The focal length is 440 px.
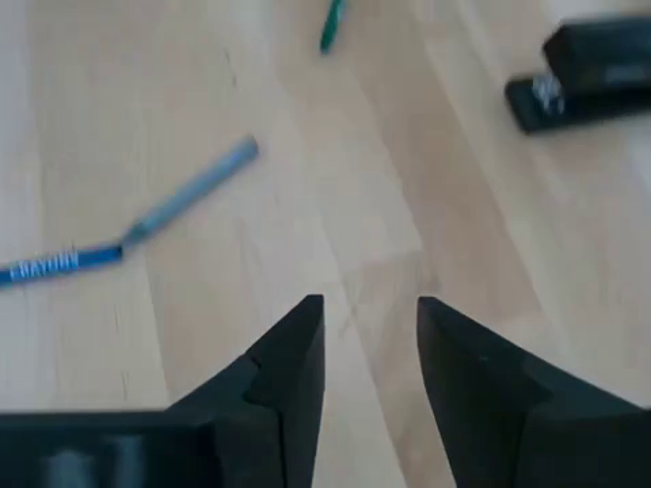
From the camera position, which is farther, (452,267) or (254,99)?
(254,99)

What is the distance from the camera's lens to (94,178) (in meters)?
0.238

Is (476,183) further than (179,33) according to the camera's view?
No

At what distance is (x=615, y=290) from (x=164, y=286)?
23.1 cm

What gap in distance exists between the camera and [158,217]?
8.96 inches

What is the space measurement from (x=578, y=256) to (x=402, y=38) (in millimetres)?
170

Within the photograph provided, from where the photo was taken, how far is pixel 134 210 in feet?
0.762

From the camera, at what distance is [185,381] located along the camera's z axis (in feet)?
0.667

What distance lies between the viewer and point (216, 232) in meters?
0.229

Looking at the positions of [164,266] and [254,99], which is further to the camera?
[254,99]

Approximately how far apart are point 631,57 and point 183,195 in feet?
0.790

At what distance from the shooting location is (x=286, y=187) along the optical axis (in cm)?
24.0

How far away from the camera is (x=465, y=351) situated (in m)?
0.078

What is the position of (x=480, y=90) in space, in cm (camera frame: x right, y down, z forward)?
(9.6, -9.5, 26.7)

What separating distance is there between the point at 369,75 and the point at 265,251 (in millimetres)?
129

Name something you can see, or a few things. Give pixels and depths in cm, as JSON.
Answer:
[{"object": "blue stick", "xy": [26, 269], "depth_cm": 21.7}, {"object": "grey stick", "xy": [191, 189], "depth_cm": 23.4}]

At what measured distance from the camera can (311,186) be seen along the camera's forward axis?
0.789 feet

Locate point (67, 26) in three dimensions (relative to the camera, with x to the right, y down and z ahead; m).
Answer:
(-0.161, -0.136, 0.274)
